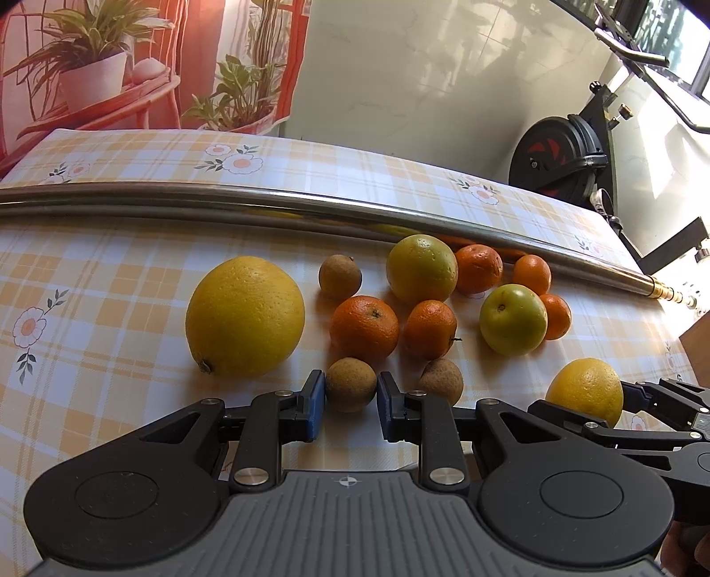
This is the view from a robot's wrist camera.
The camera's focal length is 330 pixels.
Of the two, the rod @ <266, 206> and the spot at pixel <230, 511>, the one nearest the camera is the spot at pixel <230, 511>.
From the camera's viewpoint, the farther of the spot at pixel <526, 76> and the spot at pixel <175, 205> is the spot at pixel <526, 76>.
The spot at pixel <269, 304> lies at roughly 0.14m from the camera.
Looking through the camera, the spot at pixel <478, 158> is about 1.34m away.
Measured point to point, the spot at pixel <96, 415> and the rod @ <266, 206> are 0.17m apart.
The spot at pixel <96, 415> is at a depth of 0.13m.
The distance from the camera to the spot at pixel <224, 97> is 0.70m.
